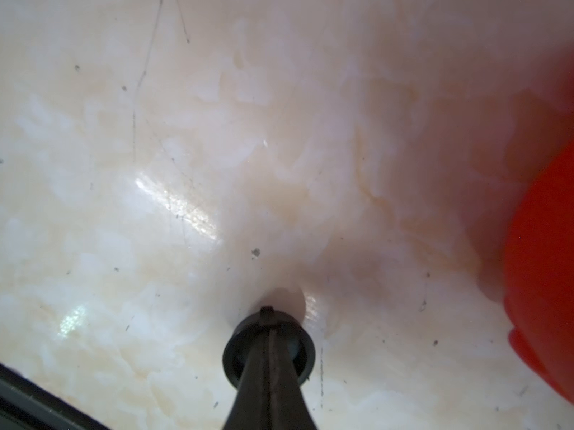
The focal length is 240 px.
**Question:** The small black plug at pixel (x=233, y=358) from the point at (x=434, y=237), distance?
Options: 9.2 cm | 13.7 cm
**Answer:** 9.2 cm

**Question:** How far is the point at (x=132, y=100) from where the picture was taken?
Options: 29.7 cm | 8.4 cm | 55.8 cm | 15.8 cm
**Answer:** 8.4 cm

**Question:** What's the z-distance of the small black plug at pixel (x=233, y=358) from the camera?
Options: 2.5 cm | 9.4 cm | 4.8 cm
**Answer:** 9.4 cm

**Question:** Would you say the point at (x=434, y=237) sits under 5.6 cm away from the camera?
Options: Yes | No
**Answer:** No

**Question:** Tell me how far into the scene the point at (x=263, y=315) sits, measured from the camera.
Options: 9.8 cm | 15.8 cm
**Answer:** 9.8 cm

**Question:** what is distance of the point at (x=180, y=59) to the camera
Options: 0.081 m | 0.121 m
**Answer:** 0.081 m

